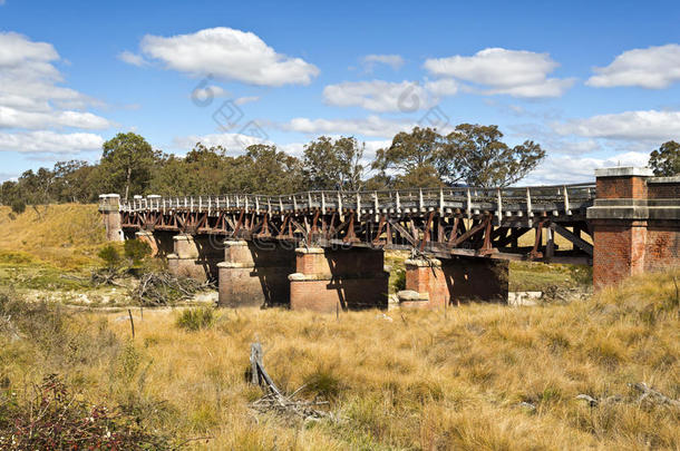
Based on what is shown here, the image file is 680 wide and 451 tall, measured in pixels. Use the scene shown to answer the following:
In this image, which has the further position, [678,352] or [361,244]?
[361,244]

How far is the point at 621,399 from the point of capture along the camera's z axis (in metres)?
7.86

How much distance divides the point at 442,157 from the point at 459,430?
59552mm

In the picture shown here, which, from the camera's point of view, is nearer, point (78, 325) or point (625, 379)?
point (625, 379)

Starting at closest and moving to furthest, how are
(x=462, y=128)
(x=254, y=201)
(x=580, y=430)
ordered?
(x=580, y=430)
(x=254, y=201)
(x=462, y=128)

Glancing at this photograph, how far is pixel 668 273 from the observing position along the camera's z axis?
42.7ft

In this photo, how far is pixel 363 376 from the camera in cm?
948

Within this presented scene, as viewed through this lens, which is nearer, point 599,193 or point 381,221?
point 599,193

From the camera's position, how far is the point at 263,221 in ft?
105

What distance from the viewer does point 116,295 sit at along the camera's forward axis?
112 ft

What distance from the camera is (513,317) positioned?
13.0 metres

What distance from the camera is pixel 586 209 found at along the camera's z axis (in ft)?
47.5

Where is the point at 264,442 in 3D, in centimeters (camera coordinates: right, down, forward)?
(-81, 233, 588)

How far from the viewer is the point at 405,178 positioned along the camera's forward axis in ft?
202

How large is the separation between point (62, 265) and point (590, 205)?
42.7 m

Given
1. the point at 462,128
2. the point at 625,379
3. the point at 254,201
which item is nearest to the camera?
the point at 625,379

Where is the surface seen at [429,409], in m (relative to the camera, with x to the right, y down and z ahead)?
(1.24, 2.55, 7.60)

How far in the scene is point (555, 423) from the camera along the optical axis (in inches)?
283

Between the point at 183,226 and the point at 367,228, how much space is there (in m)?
21.7

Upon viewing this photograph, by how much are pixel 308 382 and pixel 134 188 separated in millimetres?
73270

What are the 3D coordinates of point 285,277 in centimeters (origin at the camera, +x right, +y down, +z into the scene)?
(-337, 326, 3412)

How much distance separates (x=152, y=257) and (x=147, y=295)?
14495mm

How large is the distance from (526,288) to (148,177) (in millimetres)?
58778
